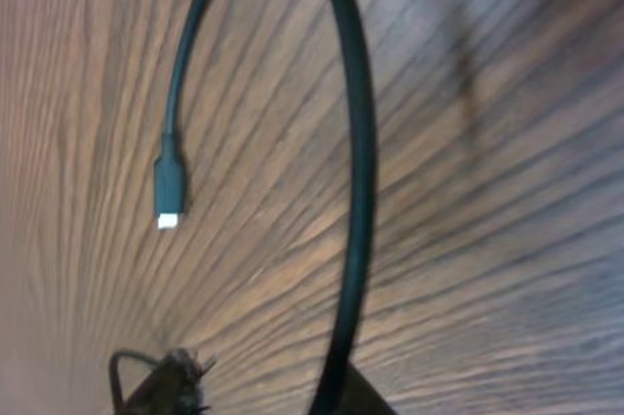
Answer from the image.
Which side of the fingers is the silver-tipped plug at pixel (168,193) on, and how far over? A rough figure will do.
left: 4 cm
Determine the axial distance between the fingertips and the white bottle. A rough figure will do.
not in the image
